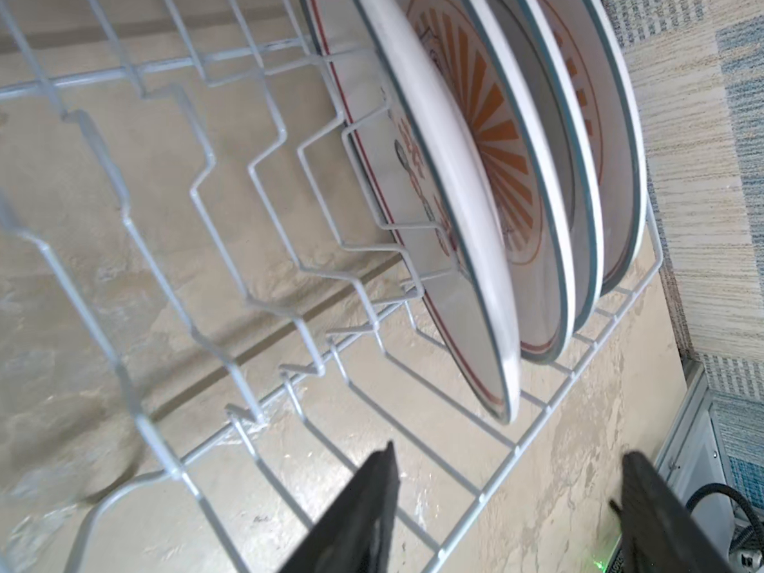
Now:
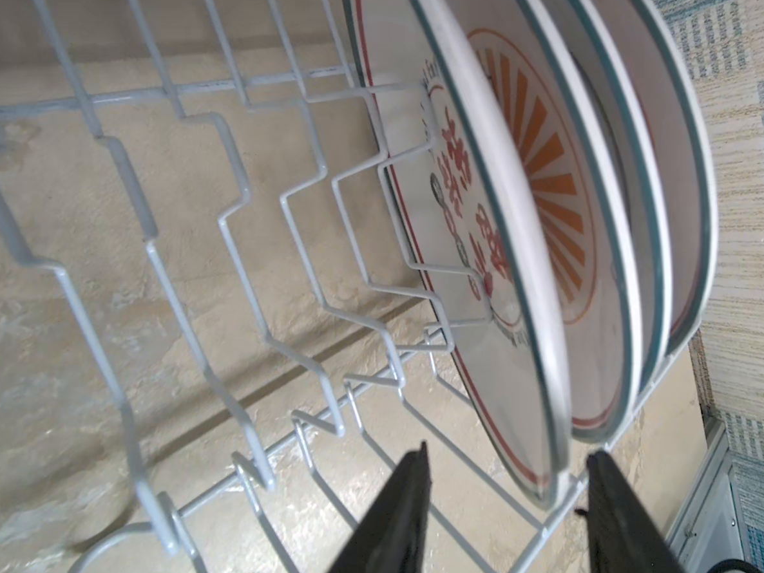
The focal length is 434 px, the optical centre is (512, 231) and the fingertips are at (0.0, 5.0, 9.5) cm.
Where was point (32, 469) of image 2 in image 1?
[39, 431]
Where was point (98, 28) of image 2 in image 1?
[53, 14]
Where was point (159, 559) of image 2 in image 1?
[168, 505]
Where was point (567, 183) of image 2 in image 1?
[509, 129]
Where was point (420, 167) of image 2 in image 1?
[382, 131]
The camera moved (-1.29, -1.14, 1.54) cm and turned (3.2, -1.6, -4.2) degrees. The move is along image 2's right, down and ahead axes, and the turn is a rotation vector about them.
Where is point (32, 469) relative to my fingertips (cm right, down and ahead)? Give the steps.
Match in image 1: (39, 431)
Lens distortion: small
Corrected for the turn = (39, 431) rotated by (-3.2, 1.6, 4.2) degrees = (39, 420)
Shift in y = 420 - 469 = -49 px
Pixels from centre = 420 - 231 = 189 px
Depth = (focal length * move down - pixels from centre * move ahead) / shift = (434 * (-1.14) - 189 * 1.54) / (-49) = (-494.76 - 291.06) / (-49) = -785.82 / (-49) = 16.0 cm
Right of the camera: about -17.8 cm
Down from the camera: about 8.3 cm
From the fingertips = (right, down, depth) - fingertips = (-17.8, 8.3, 16.0) - (0.0, 5.0, 9.5) = (-17.8, 3.3, 6.5) cm
Would the fingertips close on that exact spot? no
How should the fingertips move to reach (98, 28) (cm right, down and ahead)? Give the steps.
Match in image 1: (53, 14)
Lens distortion: small
Corrected for the turn = (53, 14) rotated by (-3.2, 1.6, 4.2) degrees = (105, 18)
Shift in y = 18 - 28 = -10 px
Pixels from centre = 18 - 231 = -213 px
Depth = (focal length * move down - pixels from centre * move ahead) / shift = (434 * (-1.14) - (-213) * 1.54) / (-10) = (-494.76 - (-328.02)) / (-10) = -166.74 / (-10) = 16.7 cm
Right of the camera: about -16.0 cm
Down from the camera: about -7.4 cm
From the fingertips = (right, down, depth) - fingertips = (-16.0, -7.4, 16.7) - (0.0, 5.0, 9.5) = (-16.0, -12.4, 7.2) cm
Would the fingertips close on that exact spot? no
